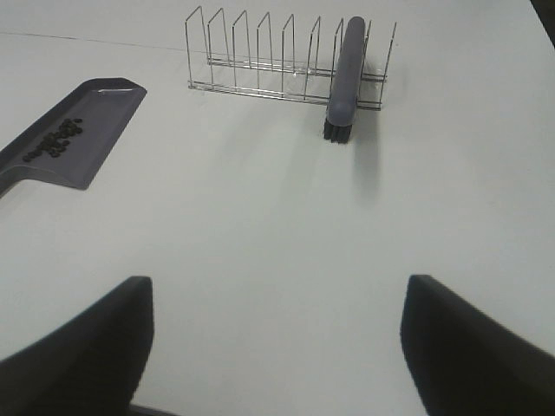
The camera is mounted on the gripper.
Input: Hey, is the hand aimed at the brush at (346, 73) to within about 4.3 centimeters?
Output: No.
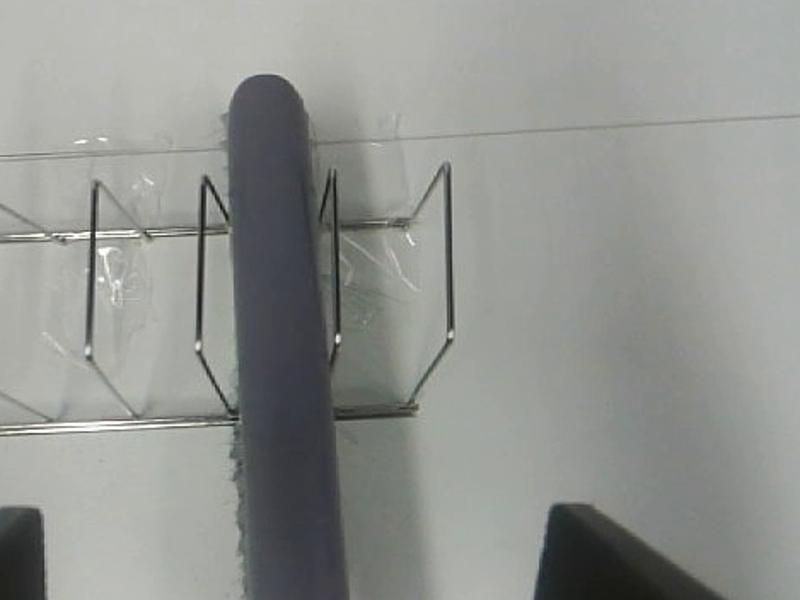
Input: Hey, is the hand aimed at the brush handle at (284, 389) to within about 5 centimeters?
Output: Yes.
